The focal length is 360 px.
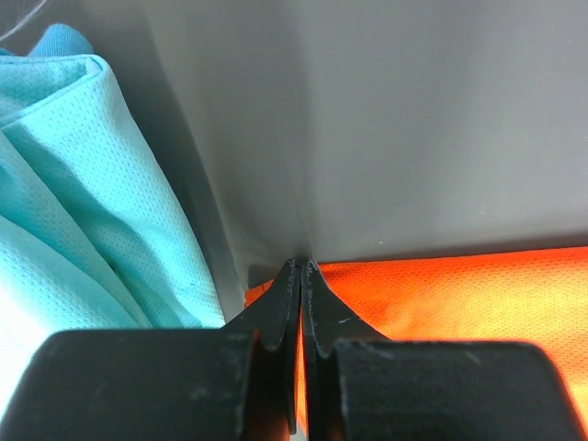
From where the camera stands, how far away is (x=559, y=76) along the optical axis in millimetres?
94

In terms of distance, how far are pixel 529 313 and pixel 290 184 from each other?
99 millimetres

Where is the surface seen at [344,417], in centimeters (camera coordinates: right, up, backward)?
(0.4, -1.7, -3.1)

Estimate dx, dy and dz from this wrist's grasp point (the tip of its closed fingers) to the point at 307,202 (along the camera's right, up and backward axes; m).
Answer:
(0.002, 0.026, 0.016)

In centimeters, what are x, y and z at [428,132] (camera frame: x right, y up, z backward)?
(4.0, 2.7, -11.0)

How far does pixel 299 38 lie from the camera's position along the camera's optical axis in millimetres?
103

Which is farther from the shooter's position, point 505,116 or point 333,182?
point 333,182

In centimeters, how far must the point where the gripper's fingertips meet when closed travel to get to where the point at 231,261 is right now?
3.2

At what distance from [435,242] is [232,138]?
82mm

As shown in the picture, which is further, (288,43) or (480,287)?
(480,287)

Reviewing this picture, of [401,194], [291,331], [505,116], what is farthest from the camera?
[401,194]

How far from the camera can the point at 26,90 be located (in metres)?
0.094

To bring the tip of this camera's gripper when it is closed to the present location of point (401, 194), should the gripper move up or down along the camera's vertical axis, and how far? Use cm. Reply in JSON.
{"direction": "up", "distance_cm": 2.8}

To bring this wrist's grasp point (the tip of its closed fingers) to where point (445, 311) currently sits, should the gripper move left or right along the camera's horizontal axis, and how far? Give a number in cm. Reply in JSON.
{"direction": "right", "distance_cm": 5.6}

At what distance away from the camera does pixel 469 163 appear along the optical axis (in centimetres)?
11.2

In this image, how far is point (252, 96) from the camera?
0.380 ft

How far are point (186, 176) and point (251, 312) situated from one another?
7.1 centimetres

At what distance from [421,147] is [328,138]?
1.16 inches

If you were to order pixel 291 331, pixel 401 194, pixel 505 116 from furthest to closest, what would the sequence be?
pixel 401 194 > pixel 505 116 > pixel 291 331

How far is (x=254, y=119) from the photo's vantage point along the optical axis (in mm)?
120

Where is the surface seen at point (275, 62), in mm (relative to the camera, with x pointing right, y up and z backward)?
(-7, 48, -108)

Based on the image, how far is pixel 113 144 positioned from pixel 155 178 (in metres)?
0.016

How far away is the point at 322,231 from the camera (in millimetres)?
139

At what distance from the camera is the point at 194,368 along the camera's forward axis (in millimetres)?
32

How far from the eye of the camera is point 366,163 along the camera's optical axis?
0.120 metres

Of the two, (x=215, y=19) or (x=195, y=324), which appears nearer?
(x=215, y=19)
